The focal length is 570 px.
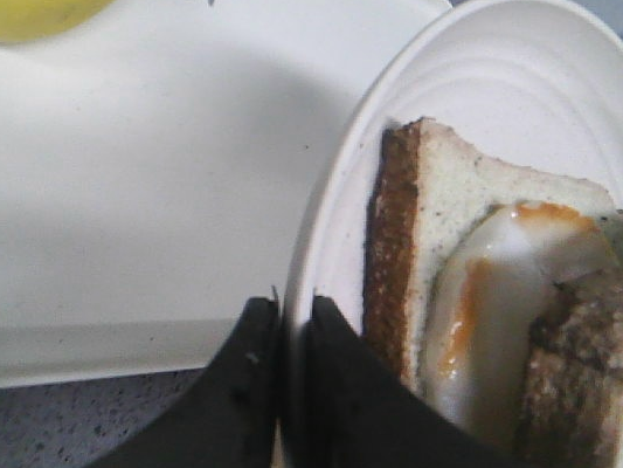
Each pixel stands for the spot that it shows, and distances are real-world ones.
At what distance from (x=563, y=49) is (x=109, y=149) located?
18.2 cm

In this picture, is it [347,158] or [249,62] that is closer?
[347,158]

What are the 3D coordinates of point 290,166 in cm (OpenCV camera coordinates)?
(-1.2, -3.9, 32.7)

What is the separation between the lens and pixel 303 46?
1.152ft

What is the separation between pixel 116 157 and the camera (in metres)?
0.25

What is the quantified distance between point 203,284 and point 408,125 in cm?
15.1

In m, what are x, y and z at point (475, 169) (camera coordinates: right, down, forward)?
(0.045, -0.018, 0.160)

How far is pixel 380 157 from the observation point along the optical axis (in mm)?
159

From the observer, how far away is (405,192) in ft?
0.49

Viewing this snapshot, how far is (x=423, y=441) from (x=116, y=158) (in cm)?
21.3

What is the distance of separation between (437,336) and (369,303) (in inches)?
0.76

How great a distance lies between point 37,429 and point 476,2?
20.0cm

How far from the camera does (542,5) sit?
0.535 feet

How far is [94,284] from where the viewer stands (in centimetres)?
23.3

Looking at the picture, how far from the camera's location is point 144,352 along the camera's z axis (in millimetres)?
241

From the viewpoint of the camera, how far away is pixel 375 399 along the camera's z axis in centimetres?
8.0

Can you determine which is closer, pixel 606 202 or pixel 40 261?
pixel 606 202

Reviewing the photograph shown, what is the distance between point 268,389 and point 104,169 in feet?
0.60

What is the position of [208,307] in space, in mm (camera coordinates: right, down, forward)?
(-48, 34, 270)

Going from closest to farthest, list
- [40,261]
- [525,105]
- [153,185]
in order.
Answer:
[525,105]
[40,261]
[153,185]

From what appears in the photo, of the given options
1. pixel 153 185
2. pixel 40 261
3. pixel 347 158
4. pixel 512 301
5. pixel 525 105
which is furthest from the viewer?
pixel 153 185

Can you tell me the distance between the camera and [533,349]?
0.491ft

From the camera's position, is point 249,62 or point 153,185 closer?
point 153,185
